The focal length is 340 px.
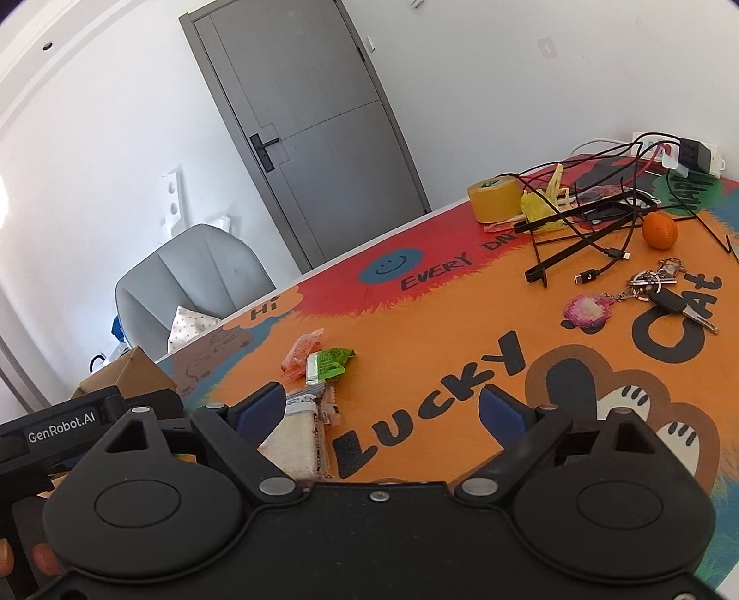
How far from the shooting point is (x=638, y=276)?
247mm

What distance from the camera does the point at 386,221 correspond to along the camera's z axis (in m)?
2.051

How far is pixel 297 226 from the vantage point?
1920 mm

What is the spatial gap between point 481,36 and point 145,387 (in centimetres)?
111.5

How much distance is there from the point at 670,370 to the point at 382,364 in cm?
24.8

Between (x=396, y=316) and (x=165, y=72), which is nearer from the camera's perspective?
(x=396, y=316)

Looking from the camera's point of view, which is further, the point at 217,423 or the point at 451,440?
the point at 451,440

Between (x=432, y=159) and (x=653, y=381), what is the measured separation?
166.3cm

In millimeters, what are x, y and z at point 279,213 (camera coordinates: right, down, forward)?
(-569, -520, 1861)

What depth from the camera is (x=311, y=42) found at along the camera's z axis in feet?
4.882

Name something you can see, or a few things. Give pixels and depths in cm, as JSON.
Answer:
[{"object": "orange", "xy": [659, 230], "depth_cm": 26.1}]

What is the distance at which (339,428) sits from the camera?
0.270 m

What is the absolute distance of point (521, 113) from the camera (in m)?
0.813

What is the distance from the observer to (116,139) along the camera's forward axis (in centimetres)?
138.8

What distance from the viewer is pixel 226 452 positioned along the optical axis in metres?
0.066

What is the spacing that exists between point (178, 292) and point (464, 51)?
1171mm

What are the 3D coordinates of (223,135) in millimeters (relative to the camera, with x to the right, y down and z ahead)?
(-859, -936, 1596)

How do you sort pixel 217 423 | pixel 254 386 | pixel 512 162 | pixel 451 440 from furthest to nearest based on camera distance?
1. pixel 512 162
2. pixel 254 386
3. pixel 451 440
4. pixel 217 423
